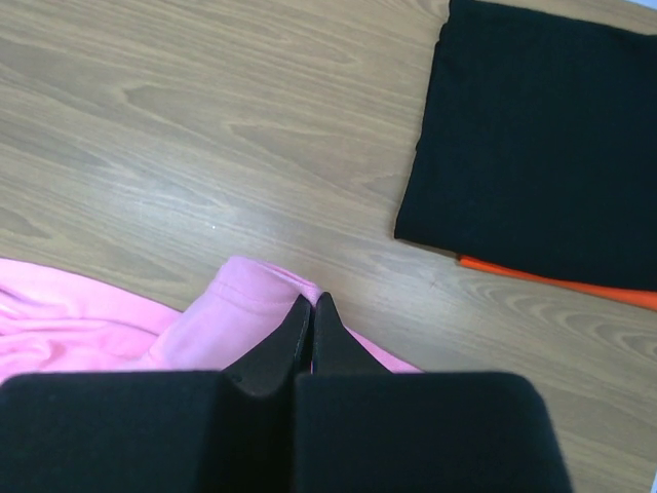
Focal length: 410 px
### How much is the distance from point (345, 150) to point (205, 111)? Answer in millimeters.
Taking depth into account, point (345, 150) and point (205, 111) are 134 mm apart.

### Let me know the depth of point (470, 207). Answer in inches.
Seen from the camera, point (470, 207) lies at a depth of 13 in.

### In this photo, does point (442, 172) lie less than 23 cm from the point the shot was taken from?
No.

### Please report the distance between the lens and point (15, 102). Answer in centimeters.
The camera sees point (15, 102) at a depth of 38 cm.

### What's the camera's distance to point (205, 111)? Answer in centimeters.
From the viewpoint of this photo, point (205, 111) is 37 cm away.

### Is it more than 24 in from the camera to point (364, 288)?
No.

